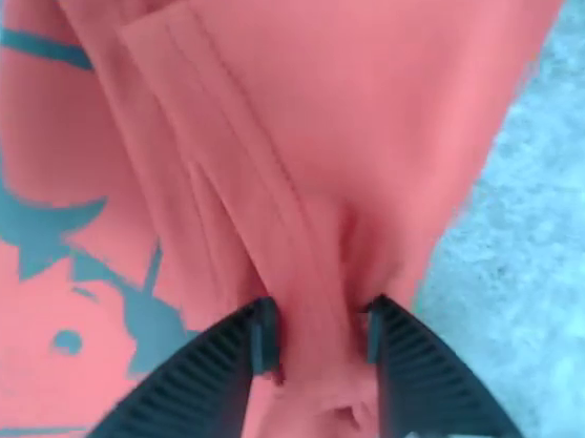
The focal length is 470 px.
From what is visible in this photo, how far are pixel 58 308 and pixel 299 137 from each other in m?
0.092

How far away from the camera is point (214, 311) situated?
14.4 centimetres

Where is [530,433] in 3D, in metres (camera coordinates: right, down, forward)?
(0.085, 0.076, 0.166)

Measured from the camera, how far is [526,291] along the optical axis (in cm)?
14.6

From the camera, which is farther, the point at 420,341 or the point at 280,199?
the point at 280,199

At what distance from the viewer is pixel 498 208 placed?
13.6 centimetres

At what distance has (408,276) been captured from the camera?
0.138 metres

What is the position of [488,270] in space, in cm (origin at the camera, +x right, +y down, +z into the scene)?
(6.0, 1.6, 14.4)

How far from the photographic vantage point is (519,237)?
0.140m

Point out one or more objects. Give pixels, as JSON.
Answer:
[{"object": "red shirt", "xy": [388, 102]}]

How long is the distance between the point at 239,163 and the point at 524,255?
0.089 meters

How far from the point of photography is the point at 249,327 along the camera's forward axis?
0.387ft

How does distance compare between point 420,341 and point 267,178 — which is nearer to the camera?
point 420,341

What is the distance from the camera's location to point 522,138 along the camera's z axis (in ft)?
0.421

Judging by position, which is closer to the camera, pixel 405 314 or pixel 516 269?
pixel 405 314

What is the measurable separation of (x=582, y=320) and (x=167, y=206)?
13.3 centimetres

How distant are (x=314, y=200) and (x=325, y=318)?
0.118ft

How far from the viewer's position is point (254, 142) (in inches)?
5.01
